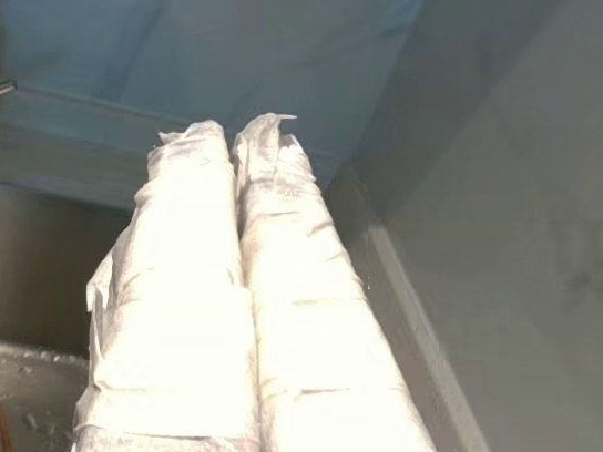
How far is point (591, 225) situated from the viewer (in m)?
0.461

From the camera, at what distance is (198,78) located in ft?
2.359

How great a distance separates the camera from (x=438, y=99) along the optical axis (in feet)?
2.151

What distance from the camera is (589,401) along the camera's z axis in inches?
17.23

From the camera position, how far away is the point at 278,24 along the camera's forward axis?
70.8 centimetres

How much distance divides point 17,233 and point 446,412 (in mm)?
416

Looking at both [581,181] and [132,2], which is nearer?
[581,181]

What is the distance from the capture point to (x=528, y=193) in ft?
1.705

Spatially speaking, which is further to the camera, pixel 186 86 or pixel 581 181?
pixel 186 86

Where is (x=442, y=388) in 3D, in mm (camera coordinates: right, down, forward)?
(98, 117, 552)

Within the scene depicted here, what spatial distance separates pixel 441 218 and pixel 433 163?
0.056 metres

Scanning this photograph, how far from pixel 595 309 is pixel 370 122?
1.244ft

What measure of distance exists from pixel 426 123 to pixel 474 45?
8.2 cm

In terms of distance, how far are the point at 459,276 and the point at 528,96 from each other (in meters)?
0.140

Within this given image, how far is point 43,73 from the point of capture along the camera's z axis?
684mm

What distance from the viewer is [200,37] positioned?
0.699 metres

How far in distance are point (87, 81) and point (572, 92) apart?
0.440m

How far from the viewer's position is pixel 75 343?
74.5cm

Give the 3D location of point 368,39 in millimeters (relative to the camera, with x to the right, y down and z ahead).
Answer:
(64, -187, 733)

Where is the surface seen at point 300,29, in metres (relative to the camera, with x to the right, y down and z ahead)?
(-0.002, -0.195, 0.715)
